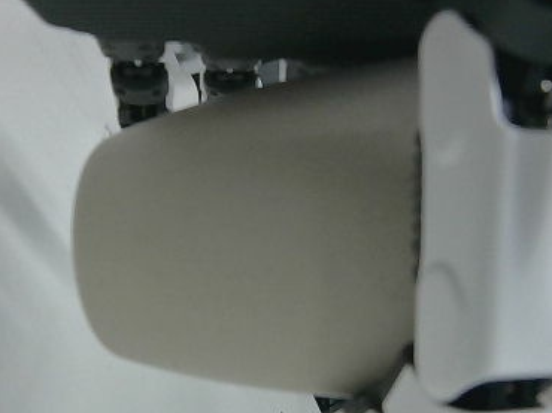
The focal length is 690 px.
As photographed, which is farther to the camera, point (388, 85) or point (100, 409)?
point (100, 409)

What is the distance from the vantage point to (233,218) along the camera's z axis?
113mm

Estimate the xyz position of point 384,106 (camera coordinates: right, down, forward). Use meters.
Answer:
(0.016, -0.015, 0.107)

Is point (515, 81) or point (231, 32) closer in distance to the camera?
point (515, 81)

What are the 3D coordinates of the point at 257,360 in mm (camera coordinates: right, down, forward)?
(-3, 26, 117)

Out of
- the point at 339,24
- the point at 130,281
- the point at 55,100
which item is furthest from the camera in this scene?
the point at 55,100

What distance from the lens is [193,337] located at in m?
0.121

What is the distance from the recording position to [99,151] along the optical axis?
0.136 m

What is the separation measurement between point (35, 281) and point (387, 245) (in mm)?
220

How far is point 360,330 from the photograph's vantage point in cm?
10.8

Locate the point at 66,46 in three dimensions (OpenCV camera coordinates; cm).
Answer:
(-11.5, -8.8, 37.6)

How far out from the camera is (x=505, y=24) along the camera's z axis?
74 millimetres

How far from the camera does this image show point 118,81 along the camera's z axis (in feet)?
0.544

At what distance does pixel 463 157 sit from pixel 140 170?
0.212 ft

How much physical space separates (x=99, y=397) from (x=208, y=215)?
0.764 ft

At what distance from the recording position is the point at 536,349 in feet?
0.266

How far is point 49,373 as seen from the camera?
283 mm

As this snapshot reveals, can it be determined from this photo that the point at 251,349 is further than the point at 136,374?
No

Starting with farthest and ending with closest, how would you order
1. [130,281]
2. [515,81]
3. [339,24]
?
1. [130,281]
2. [339,24]
3. [515,81]

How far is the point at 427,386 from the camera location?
0.288 ft

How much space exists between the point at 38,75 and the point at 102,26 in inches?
10.21

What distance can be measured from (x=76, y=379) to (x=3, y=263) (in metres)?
0.067
